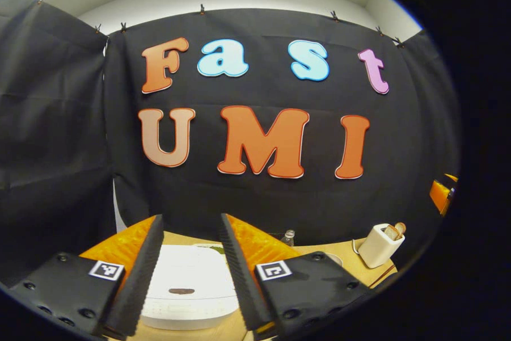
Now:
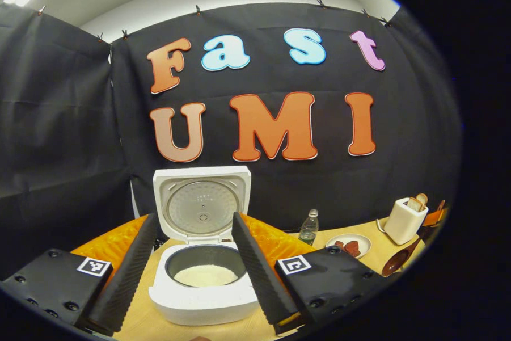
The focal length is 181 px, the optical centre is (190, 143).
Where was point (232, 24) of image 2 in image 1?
[236, 28]
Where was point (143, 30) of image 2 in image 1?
[142, 25]
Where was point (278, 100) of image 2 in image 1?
[272, 114]
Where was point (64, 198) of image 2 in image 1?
[45, 195]
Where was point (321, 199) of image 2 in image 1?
[300, 218]
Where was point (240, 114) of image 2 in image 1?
[230, 125]
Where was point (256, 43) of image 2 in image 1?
[257, 51]
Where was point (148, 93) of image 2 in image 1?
[139, 92]
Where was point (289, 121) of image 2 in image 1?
[280, 138]
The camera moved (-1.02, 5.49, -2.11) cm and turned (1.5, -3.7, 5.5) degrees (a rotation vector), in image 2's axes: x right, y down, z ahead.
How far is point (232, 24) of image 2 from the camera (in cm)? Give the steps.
Same point in image 1: (236, 28)
Lens distortion: too large to triangulate
Depth by eye ≈ 73.9 cm
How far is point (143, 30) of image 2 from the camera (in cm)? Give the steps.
Same point in image 1: (142, 25)
Lens distortion: too large to triangulate
Depth by eye ≈ 103.9 cm
